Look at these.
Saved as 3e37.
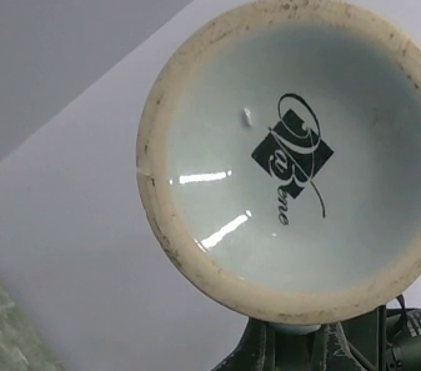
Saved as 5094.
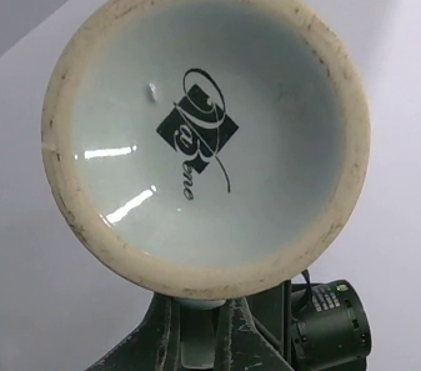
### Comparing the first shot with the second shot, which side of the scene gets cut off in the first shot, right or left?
Right

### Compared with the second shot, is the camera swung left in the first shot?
Yes

